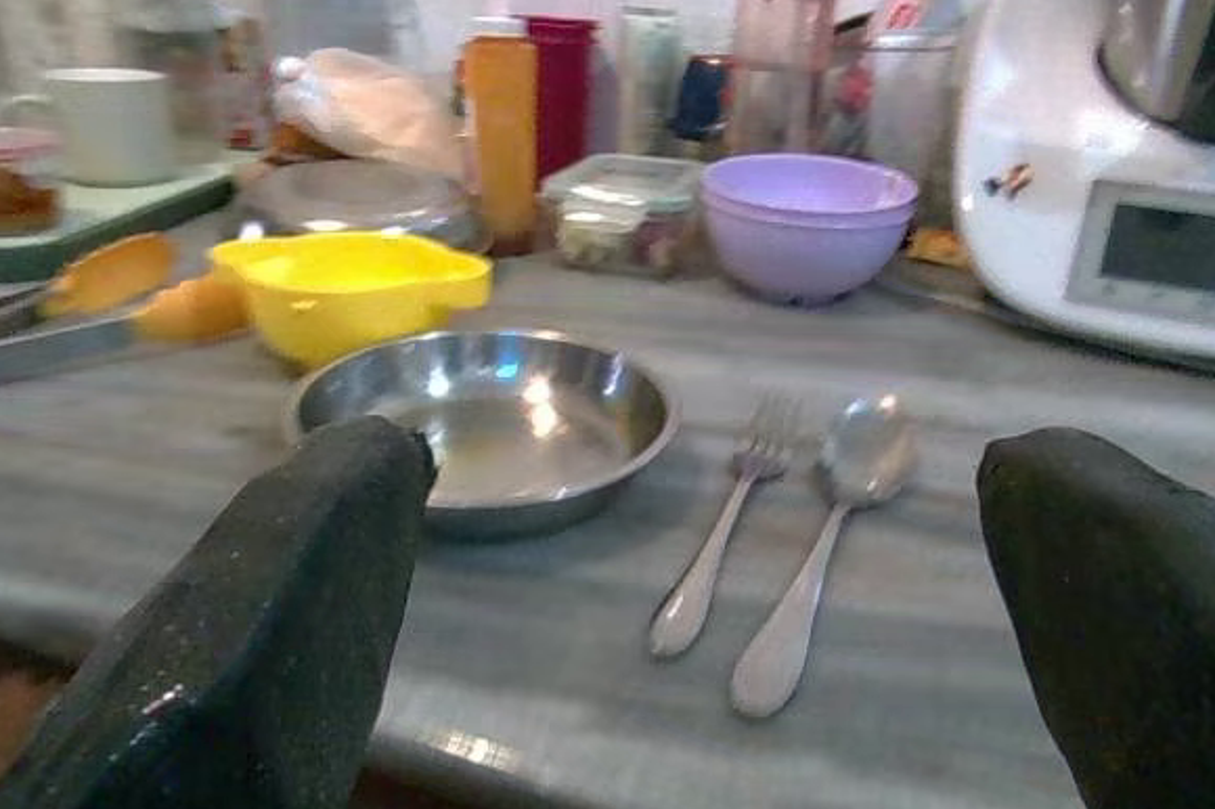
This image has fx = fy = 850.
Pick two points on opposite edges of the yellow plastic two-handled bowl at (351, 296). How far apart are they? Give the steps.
Physical size ≈ 12.4 cm
Endpoints: (247, 305), (490, 285)
Apparent size = sqrt((490 - 247)^2 + (305 - 285)^2) = 244 px
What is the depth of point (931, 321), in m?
0.556
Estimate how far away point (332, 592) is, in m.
0.071
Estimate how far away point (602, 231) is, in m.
0.604
